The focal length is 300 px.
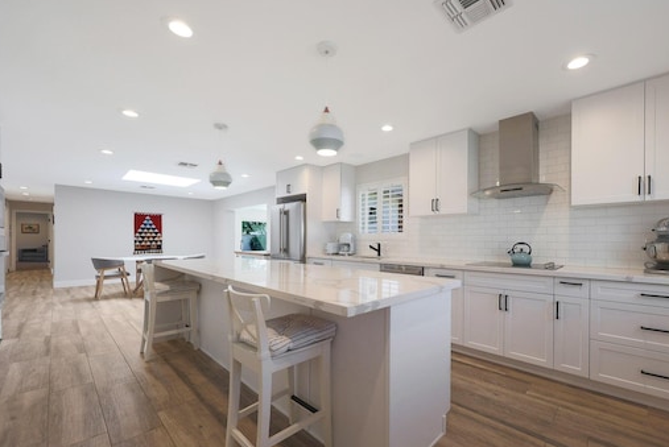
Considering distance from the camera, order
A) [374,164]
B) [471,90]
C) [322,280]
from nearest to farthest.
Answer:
[322,280] → [471,90] → [374,164]

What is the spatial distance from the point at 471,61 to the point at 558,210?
5.65 feet

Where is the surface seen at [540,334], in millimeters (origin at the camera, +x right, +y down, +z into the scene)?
(1712, 923, 2209)

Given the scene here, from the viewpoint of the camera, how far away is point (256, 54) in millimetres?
2200

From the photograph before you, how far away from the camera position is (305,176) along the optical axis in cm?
504

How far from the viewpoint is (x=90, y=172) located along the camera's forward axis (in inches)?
244

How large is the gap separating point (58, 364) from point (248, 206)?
554 cm

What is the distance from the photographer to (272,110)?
10.0 feet

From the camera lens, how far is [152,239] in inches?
348

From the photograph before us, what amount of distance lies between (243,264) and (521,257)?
2.66 meters

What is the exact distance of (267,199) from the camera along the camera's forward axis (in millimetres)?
7370

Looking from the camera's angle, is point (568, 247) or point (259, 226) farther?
point (259, 226)

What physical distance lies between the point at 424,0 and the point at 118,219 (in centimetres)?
913

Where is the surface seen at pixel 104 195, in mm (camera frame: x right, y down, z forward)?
(-5684, -632, 8309)

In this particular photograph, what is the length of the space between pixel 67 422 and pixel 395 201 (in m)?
3.86

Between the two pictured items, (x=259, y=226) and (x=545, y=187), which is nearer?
(x=545, y=187)

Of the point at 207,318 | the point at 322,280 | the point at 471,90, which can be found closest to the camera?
the point at 322,280

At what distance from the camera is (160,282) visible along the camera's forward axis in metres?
3.17

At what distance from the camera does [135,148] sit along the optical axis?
14.9 feet

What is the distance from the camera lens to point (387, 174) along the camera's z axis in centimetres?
452

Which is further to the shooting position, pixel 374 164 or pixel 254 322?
pixel 374 164

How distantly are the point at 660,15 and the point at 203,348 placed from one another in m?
4.21

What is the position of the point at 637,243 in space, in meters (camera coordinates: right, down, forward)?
(2.59, 0.17, 2.23)
